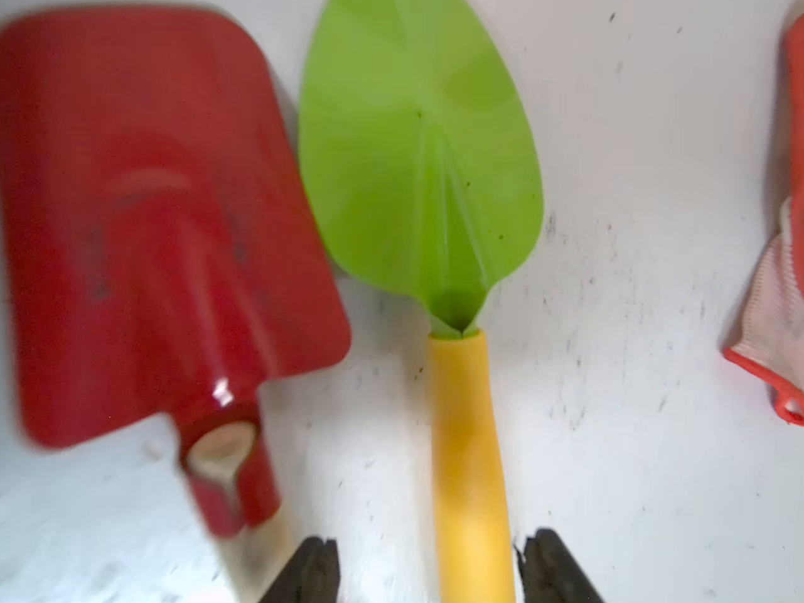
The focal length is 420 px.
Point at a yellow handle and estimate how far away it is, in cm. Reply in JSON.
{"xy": [469, 475], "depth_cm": 12.5}
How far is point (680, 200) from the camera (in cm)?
18.5
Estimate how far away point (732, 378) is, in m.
0.207
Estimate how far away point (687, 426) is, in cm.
19.7
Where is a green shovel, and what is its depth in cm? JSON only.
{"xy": [418, 161], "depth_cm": 12.1}
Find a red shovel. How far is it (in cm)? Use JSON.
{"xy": [176, 299], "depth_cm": 9.3}
